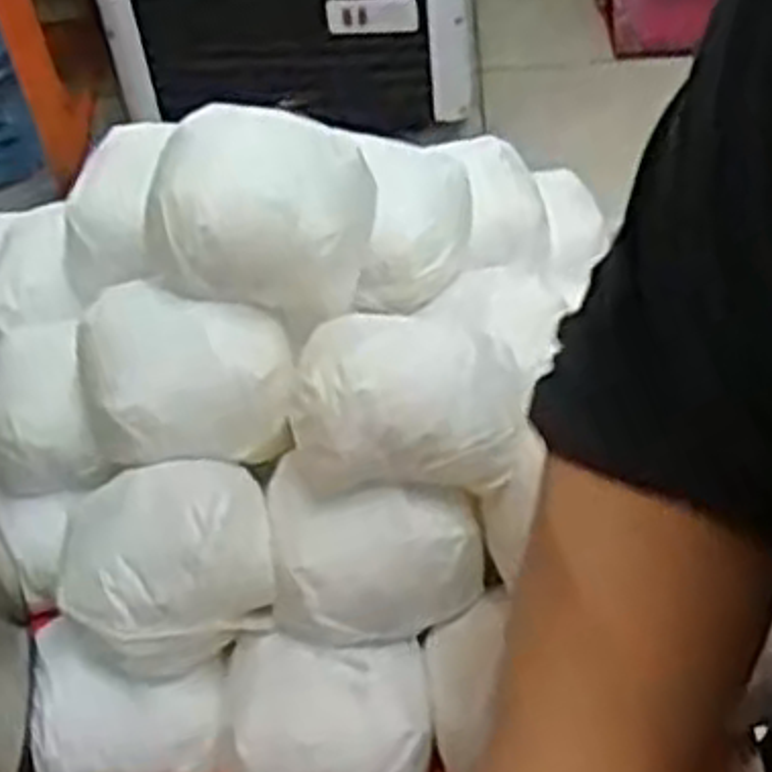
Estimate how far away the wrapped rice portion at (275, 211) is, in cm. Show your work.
Opposite edges: (149, 191), (368, 256)
Actual span ≈ 9.0 cm
Span in pixels = sqrt((368 - 149)^2 + (256 - 191)^2) = 228 px
Focal length ≈ 1310 px
Distance from the camera = focal length * actual span / span in pixels = 1310 * 9.0 / 228 = 51.7 cm
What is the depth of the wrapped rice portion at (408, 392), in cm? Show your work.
Opposite edges: (291, 404), (526, 404)
Actual span ≈ 8.9 cm
Span in pixels = 526 - 291 = 235 px
Distance from the camera = focal length * actual span / span in pixels = 1310 * 8.9 / 235 = 49.6 cm
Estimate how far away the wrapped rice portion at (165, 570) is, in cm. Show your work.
Opposite edges: (57, 569), (274, 569)
Actual span ≈ 8.1 cm
Span in pixels = 274 - 57 = 217 px
Distance from the camera = focal length * actual span / span in pixels = 1310 * 8.1 / 217 = 48.9 cm
